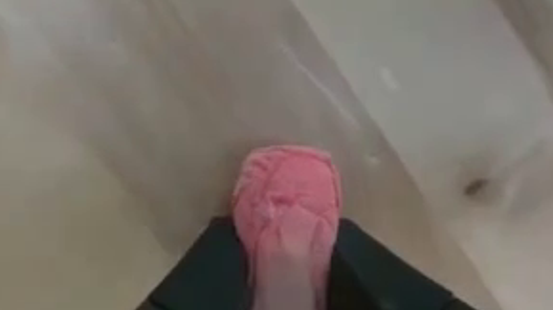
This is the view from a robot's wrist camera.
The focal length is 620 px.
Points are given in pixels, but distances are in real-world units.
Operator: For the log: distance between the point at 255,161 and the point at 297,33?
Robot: Straight line: 2.4cm.
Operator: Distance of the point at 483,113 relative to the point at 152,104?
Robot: Close to 6.1cm.
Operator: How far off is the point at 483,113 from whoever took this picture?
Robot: Looks like 11.9cm.
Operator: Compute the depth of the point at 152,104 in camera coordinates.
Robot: The camera is 10.6cm from the point at 152,104.
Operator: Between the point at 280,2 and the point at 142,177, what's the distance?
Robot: 3.9cm or so.
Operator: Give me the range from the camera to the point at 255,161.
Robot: Depth: 10.6cm.
